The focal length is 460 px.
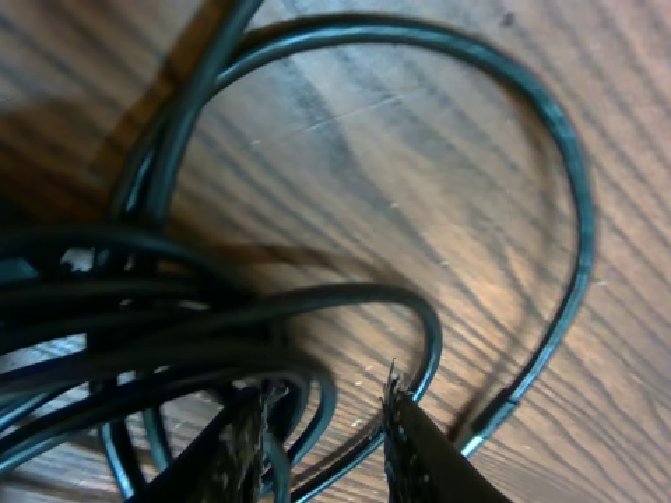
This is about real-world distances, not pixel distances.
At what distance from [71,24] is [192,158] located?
2.7cm

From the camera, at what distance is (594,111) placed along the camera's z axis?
0.11 meters

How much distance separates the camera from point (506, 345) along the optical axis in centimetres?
14.2

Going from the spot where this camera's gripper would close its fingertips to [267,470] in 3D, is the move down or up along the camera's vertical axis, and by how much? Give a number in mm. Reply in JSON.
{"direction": "down", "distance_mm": 26}

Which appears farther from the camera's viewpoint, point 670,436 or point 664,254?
point 670,436

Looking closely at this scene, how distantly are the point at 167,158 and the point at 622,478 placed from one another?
0.861 feet

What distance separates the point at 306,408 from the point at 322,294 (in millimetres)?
40

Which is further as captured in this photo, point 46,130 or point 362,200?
point 362,200

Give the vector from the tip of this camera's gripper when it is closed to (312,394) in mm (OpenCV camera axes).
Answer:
(-4, 5, 28)

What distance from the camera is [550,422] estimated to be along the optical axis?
175 mm

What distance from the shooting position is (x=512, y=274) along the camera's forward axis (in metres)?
0.13

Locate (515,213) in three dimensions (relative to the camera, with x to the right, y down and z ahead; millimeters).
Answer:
(46, -10, 117)

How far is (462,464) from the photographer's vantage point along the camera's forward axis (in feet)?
0.21

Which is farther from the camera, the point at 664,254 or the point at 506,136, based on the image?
the point at 664,254

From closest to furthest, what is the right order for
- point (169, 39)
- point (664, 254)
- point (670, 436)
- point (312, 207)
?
point (169, 39) → point (312, 207) → point (664, 254) → point (670, 436)

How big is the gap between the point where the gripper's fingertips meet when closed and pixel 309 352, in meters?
0.02

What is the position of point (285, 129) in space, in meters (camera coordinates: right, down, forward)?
(-0.010, -0.023, 0.087)

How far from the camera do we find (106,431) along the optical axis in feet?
0.33

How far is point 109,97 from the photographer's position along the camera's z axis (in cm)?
7.4

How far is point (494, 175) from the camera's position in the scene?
109 millimetres

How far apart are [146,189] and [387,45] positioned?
0.05 meters

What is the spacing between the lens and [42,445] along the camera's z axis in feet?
0.27

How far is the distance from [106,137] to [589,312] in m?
0.15

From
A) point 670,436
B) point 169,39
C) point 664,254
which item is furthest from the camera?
point 670,436

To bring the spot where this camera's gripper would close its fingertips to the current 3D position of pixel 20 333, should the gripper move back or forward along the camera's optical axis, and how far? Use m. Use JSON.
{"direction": "back", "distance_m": 0.024}

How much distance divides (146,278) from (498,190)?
0.270ft

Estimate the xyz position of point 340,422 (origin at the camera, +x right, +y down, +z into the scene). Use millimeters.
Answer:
(1, 50, 133)
